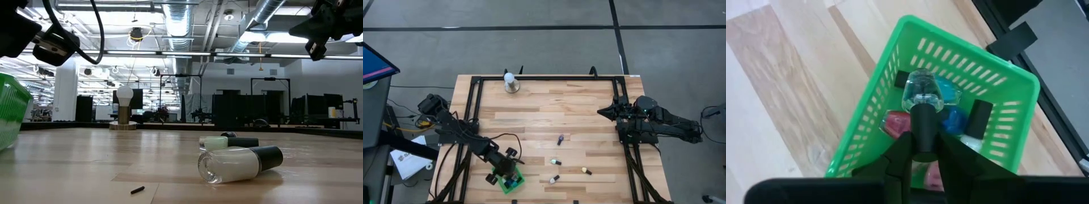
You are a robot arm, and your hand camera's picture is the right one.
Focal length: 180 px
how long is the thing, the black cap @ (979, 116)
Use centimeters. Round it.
Approx. 3 cm
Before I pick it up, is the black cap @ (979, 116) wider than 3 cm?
No
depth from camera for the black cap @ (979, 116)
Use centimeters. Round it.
Approx. 15 cm
